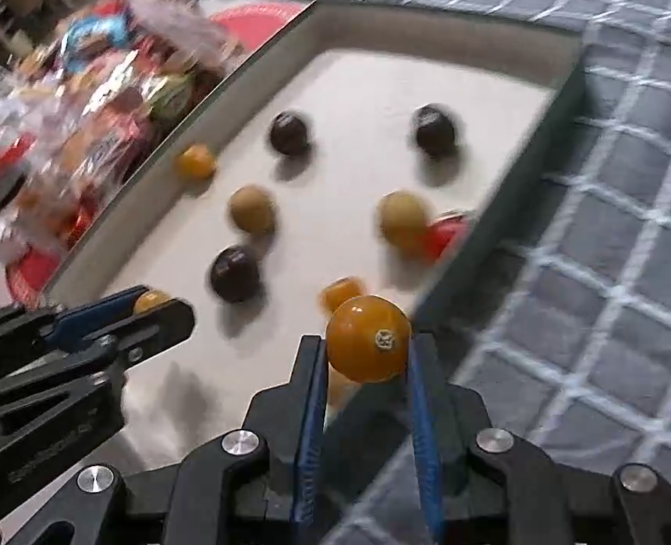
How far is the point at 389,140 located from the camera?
253mm

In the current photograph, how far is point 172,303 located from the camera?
0.193 metres

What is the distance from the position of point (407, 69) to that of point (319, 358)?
0.754 ft

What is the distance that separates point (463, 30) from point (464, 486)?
10.28 inches

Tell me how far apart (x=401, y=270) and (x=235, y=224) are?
91mm

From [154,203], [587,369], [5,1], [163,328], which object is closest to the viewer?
[587,369]

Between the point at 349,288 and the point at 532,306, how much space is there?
2.97 inches

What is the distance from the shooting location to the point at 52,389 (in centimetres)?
12.6

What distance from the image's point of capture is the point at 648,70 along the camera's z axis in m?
0.209

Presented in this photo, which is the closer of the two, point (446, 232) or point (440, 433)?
point (440, 433)

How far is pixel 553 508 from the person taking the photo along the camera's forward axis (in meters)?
0.058

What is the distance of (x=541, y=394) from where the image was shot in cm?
16.3

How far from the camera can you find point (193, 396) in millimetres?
221

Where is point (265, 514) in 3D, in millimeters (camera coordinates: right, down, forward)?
(-11, 37, 66)

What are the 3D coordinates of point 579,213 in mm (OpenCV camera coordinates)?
(107, -25, 190)

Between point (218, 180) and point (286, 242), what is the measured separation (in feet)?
0.271

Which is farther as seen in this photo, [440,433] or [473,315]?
[473,315]

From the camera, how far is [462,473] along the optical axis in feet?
0.235

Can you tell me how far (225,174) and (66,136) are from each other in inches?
18.93

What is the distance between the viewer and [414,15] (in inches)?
10.64

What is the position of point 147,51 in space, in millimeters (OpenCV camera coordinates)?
(-382, -432, 833)

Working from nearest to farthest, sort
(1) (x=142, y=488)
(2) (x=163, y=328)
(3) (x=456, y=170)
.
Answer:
(1) (x=142, y=488) < (2) (x=163, y=328) < (3) (x=456, y=170)

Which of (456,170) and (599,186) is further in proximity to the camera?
(456,170)
